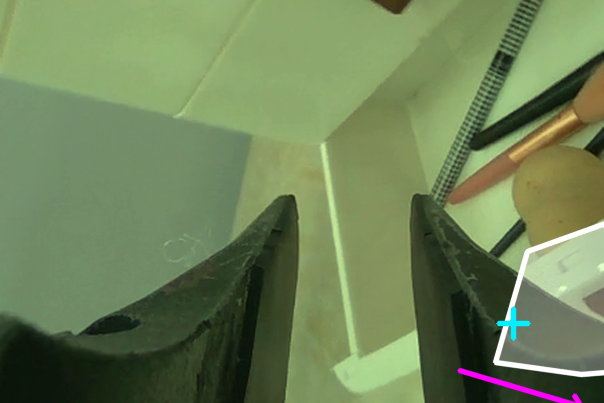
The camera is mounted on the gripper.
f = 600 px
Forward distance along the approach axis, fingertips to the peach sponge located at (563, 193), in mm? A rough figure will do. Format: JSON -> {"estimate_mm": 39}
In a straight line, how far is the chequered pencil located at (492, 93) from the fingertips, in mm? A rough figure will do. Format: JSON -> {"estimate_mm": 177}
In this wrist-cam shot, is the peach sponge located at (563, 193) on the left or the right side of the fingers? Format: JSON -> {"estimate": "right"}
